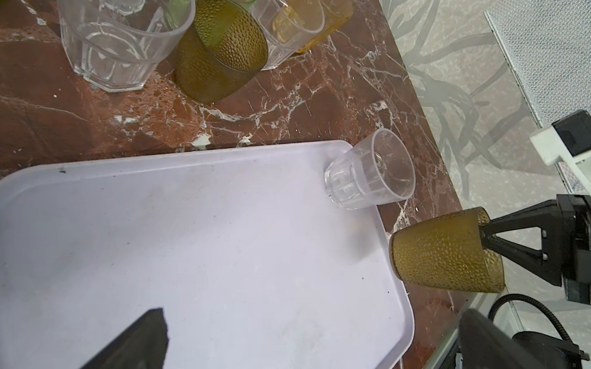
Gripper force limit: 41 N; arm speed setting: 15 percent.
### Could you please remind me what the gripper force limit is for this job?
The gripper force limit is 41 N.

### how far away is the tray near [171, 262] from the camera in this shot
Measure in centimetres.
24.8

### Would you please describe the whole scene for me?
A pale, shallow tray lies on a reddish-brown, marble-patterned surface, with a clear cup tipped over at its edge. More clear and amber-toned cups stand near the top of the photo. On the right, a black gripper is holding a textured amber-brown cup, with a light patterned floor beyond.

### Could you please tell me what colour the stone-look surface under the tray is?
The surface is reddish-brown with pale veins.

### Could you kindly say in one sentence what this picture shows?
The picture shows a black robotic gripper holding an amber-brown cup beside a pale tray, with several other cups nearby on a marble-patterned surface.

